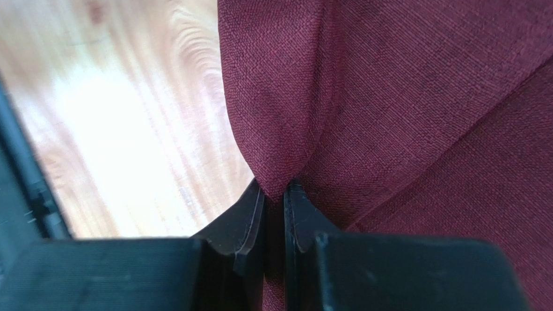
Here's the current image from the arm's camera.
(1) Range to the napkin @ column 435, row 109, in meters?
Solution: 0.121 m
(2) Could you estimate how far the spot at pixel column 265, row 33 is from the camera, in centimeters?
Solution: 13.0 cm
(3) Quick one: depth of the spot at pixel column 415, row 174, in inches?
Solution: 5.0 in
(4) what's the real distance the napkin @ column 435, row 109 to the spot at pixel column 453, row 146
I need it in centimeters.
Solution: 1.7 cm
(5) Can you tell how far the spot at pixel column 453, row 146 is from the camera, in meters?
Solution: 0.123 m
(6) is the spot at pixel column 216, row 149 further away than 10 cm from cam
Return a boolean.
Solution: True
